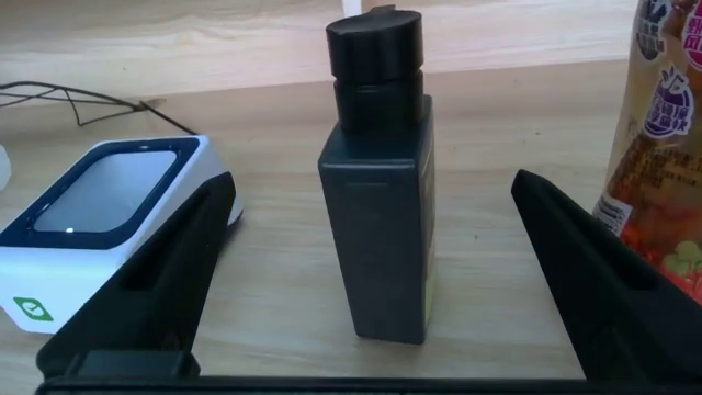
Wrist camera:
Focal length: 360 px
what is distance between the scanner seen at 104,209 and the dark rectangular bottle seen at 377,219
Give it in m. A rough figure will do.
About 0.16 m
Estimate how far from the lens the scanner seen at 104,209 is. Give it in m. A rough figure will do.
About 0.19 m
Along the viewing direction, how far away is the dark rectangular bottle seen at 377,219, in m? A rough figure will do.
About 0.12 m
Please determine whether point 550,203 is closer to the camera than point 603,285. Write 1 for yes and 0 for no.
0
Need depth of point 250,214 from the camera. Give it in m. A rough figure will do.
About 0.25 m
